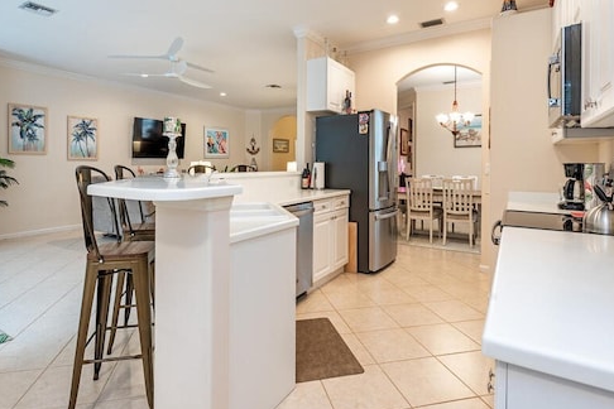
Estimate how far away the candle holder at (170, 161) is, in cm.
151.0
